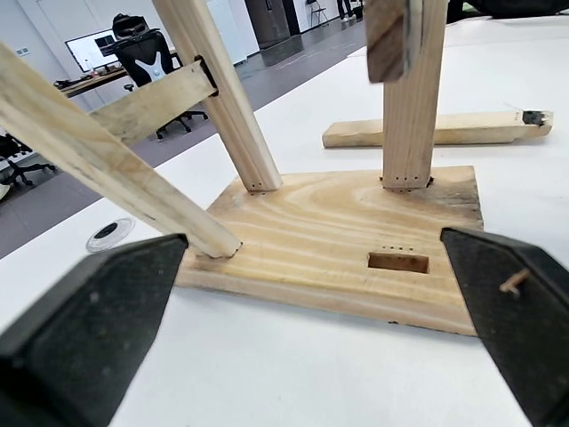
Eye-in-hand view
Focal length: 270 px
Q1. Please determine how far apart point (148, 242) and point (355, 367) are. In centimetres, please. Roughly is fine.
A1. approximately 14 cm

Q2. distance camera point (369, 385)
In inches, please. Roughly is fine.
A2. approximately 6 in

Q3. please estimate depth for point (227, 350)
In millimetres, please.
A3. approximately 189 mm

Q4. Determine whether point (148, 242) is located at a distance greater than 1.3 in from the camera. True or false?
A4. true

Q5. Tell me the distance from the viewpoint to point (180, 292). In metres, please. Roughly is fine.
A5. approximately 0.24 m

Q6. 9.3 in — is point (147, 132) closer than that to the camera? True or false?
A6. true

